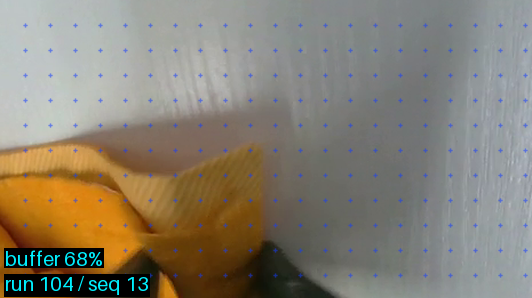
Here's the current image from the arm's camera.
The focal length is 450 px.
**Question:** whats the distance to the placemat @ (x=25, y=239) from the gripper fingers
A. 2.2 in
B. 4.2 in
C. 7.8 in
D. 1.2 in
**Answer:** B

